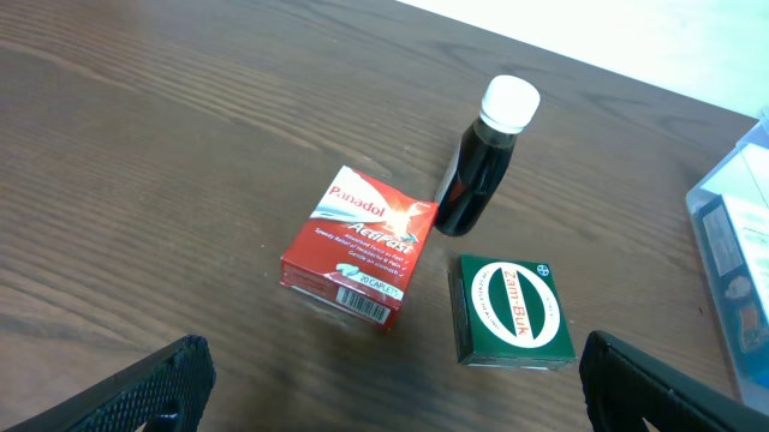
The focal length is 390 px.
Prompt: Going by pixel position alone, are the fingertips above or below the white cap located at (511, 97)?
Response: Below

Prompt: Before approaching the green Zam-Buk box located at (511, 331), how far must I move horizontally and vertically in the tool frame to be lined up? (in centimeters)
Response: 7 centimeters right / 8 centimeters down

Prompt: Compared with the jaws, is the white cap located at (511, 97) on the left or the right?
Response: Right

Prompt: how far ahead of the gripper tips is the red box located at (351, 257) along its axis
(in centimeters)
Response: 12 centimeters

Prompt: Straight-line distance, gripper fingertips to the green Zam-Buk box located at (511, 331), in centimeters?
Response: 15 centimeters

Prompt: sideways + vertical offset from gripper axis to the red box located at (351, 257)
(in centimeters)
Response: 2 centimeters left / 5 centimeters down

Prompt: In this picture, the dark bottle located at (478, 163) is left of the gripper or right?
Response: Right

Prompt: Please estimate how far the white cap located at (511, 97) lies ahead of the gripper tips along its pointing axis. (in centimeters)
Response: 16 centimeters

